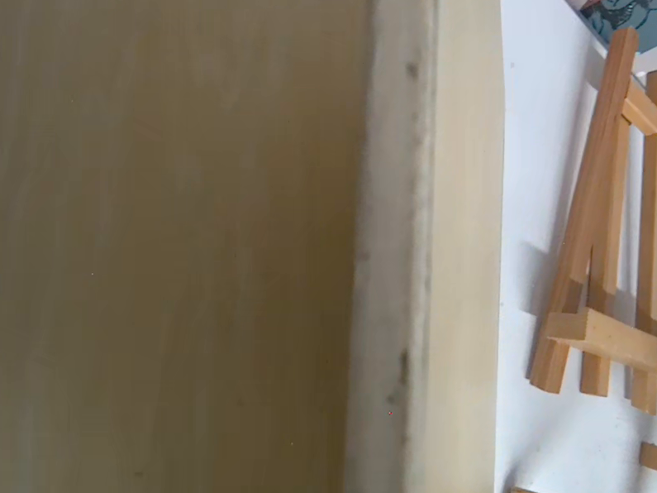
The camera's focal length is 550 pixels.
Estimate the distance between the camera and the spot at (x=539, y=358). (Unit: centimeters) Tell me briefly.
It's 36.2 cm away.
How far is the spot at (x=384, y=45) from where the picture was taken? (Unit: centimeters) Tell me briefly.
It's roughly 6.7 cm from the lens.
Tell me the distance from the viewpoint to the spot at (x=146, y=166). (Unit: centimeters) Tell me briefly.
Maybe 20.1 cm.
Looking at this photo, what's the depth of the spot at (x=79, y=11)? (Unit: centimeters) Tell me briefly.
Around 19.5 cm.
